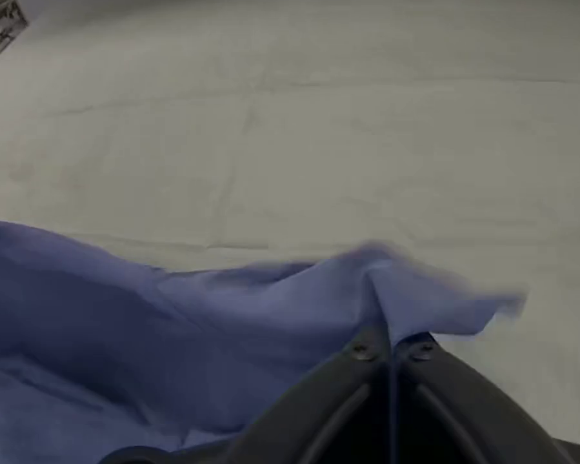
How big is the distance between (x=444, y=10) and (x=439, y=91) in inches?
7.82

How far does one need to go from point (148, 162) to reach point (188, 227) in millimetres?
116

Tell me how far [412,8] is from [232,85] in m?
0.292

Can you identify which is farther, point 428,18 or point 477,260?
point 428,18

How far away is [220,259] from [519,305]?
0.246 m

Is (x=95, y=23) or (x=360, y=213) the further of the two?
(x=95, y=23)

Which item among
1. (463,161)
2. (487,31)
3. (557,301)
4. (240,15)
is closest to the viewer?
(557,301)

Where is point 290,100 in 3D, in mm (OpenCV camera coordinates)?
(-3, -146, 399)

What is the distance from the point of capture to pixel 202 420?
221 millimetres

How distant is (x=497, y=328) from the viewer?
0.234 meters

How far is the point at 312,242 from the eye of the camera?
0.309 metres

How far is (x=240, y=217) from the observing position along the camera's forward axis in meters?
0.339

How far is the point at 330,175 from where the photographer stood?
335 millimetres

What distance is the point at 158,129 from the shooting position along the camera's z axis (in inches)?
17.10

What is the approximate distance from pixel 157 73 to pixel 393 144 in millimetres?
381

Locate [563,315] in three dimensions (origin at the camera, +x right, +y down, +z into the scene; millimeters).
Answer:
(200, 72, 220)

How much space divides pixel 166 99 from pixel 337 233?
1.028ft

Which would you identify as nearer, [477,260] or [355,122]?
[477,260]

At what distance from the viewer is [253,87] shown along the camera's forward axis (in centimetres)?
42.8

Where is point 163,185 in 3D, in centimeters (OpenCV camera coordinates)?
(-13.7, -4.5, 38.4)

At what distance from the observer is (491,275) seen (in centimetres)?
25.3

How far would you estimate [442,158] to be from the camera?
12.34 inches

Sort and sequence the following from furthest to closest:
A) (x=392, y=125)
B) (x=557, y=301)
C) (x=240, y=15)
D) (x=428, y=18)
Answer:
(x=240, y=15) > (x=428, y=18) > (x=392, y=125) > (x=557, y=301)
